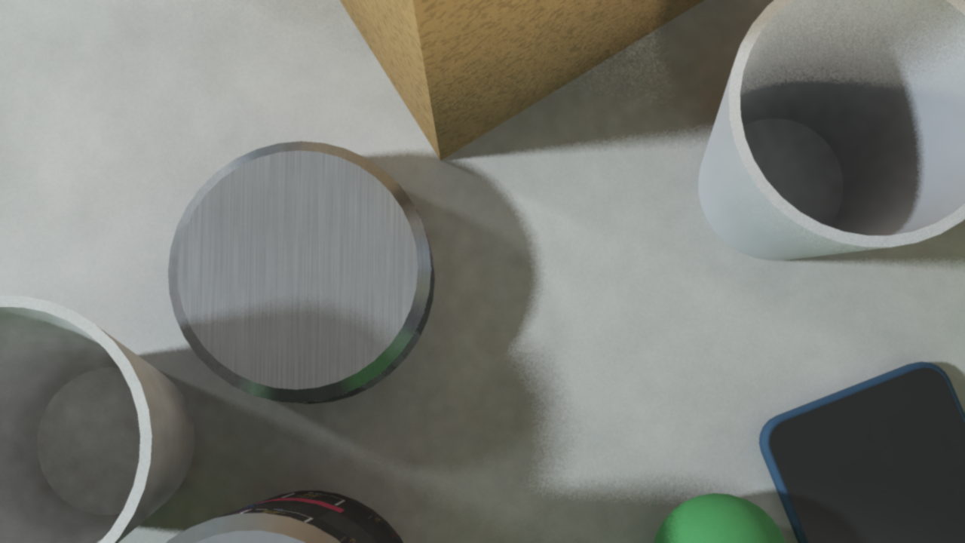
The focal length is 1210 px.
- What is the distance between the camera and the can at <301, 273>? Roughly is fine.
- Approximately 15 inches.
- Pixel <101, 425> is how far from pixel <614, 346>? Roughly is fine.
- About 7 inches.
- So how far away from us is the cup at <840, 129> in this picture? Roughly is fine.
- Looks like 16 inches.
